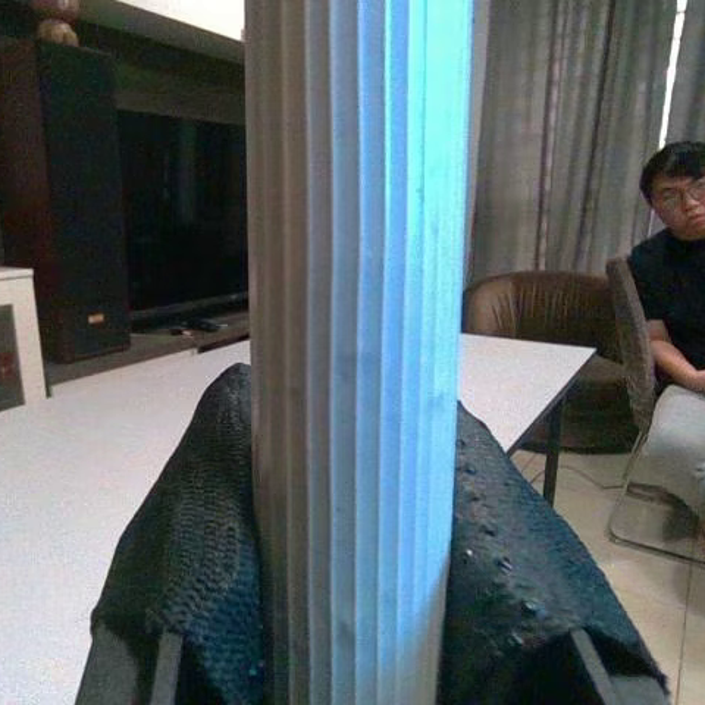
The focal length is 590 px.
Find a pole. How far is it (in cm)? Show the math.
Location: (360, 353)
Edges: (251, 352), (457, 352)
Size in the image = 457 - 251 = 206 px
Real size ≈ 2.2 cm
Distance from the camera = focal length · real size / size in the image = 590 · 2.2 / 206 = 6.3 cm
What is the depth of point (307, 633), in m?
0.061
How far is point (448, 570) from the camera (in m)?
0.063
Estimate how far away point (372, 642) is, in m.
0.060
